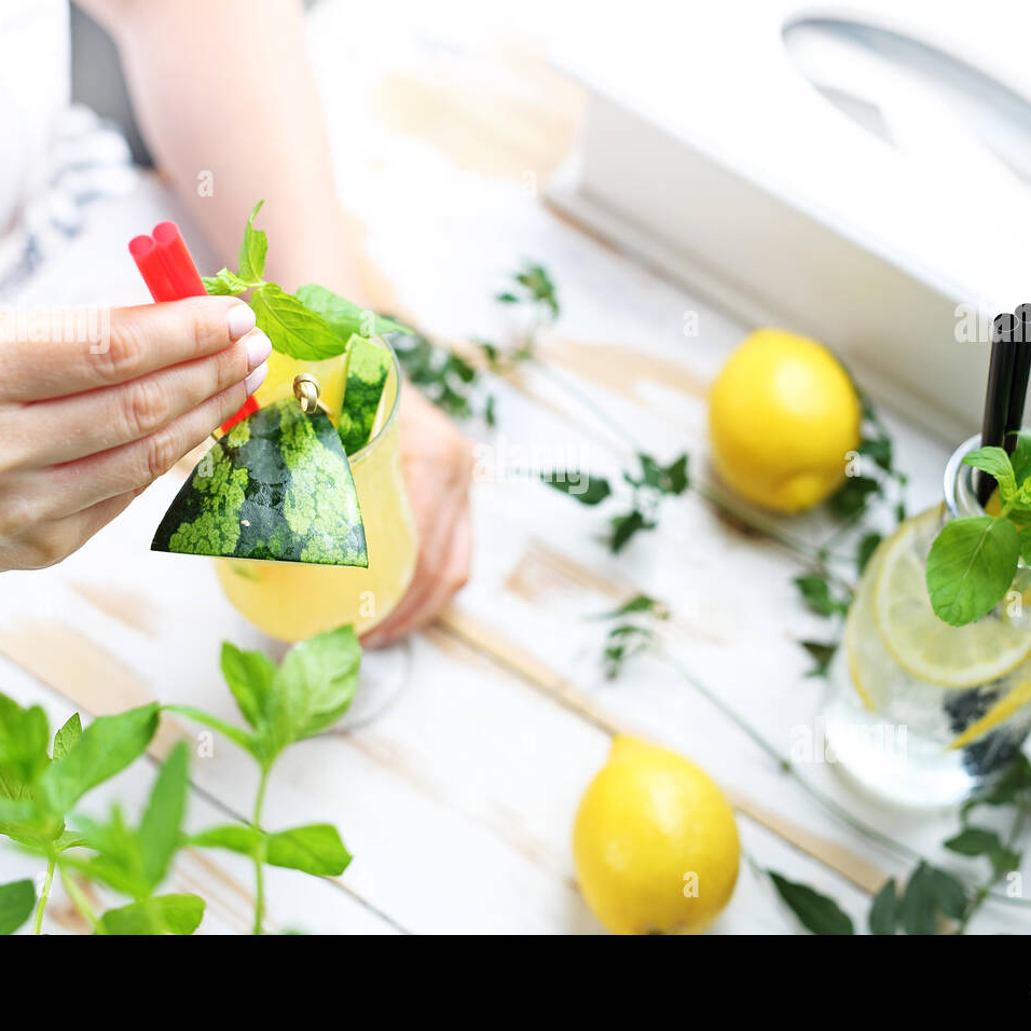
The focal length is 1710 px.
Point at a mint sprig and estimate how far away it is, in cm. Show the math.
Position in the image: (298, 311)
Edges: (221, 269), (410, 331)
Size in pixels = √((410 − 221)² + (331 − 269)²) = 199 px
Real size ≈ 6.6 cm
Distance = focal length × real size ÷ size in pixels = 1710 × 6.6 ÷ 199 = 56.7 cm
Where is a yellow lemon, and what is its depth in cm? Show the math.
Position in the image: (655, 843)
Edges: (634, 738), (671, 933)
Size in pixels = √((671 − 634)² + (933 − 738)²) = 198 px
Real size ≈ 8.1 cm
Distance = focal length × real size ÷ size in pixels = 1710 × 8.1 ÷ 198 = 70.0 cm
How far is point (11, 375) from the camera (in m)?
0.523
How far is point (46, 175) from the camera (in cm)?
86.8
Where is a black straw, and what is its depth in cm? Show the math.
Position in the image: (997, 396)
Edges: (985, 504), (1006, 313)
Size in pixels = √((1006 − 985)² + (504 − 313)²) = 192 px
Real size ≈ 6.5 cm
Distance = focal length × real size ÷ size in pixels = 1710 × 6.5 ÷ 192 = 57.9 cm
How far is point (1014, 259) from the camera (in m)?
0.767
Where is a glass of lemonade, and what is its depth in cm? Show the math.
Position in the image: (342, 586)
Edges: (347, 723), (375, 339)
Size in pixels = √((375 − 347)² + (723 − 339)²) = 385 px
Real size ≈ 15.4 cm
Distance = focal length × real size ÷ size in pixels = 1710 × 15.4 ÷ 385 = 68.4 cm
